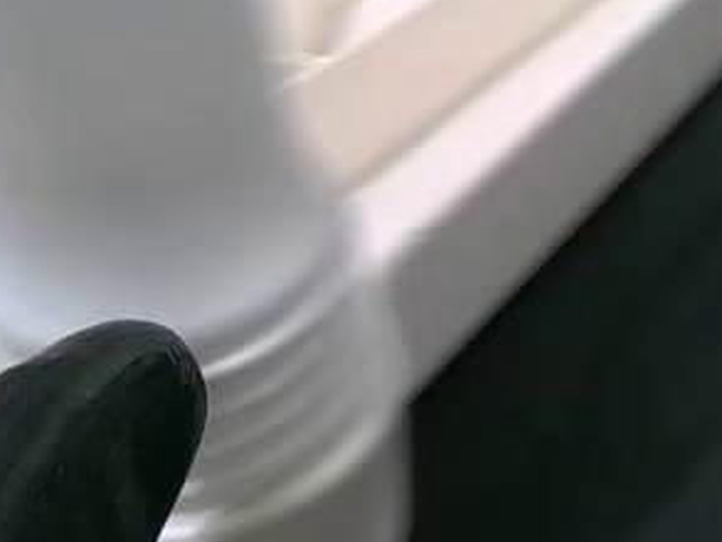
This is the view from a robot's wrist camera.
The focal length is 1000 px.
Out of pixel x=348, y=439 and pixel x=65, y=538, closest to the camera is pixel x=65, y=538.
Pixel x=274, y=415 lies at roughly eleven centimetres from the camera.
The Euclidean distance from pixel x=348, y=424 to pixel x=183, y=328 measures three centimetres.
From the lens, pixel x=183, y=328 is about eleven centimetres away.
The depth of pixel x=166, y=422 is nine centimetres.
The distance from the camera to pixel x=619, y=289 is nineteen centimetres.
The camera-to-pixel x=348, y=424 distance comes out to thirteen centimetres.
